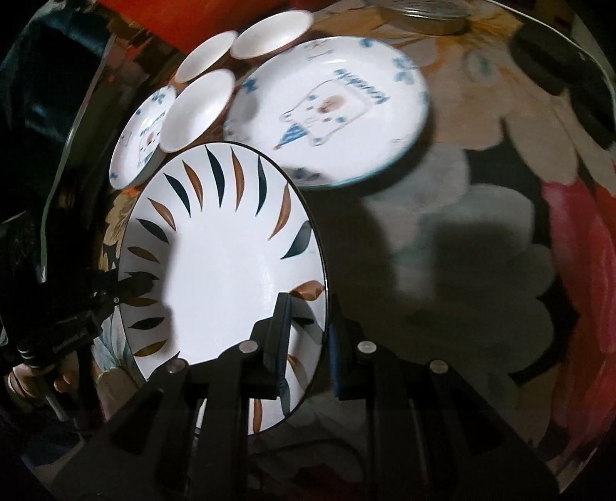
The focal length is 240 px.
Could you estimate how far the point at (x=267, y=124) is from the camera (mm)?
About 219 millimeters.
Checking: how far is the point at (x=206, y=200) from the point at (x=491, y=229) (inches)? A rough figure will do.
About 9 inches.
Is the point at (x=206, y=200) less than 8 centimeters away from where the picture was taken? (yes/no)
No.
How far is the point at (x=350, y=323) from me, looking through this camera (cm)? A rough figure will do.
About 9 centimeters.
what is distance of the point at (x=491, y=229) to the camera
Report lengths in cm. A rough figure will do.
About 15 centimeters.
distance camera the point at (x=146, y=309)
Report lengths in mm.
About 175 millimeters.
